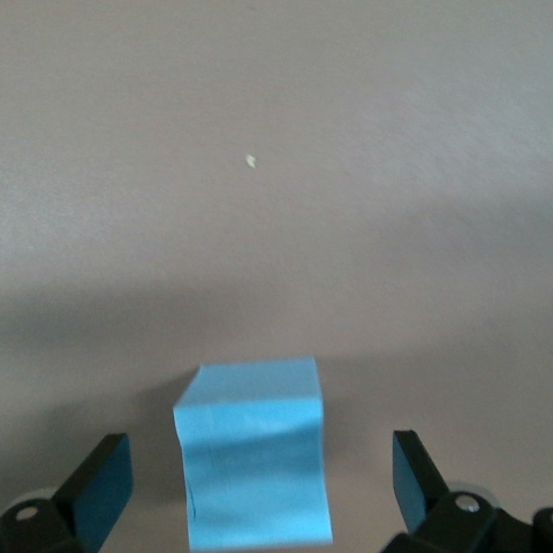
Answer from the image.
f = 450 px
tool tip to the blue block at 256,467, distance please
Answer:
approx. 11 millimeters
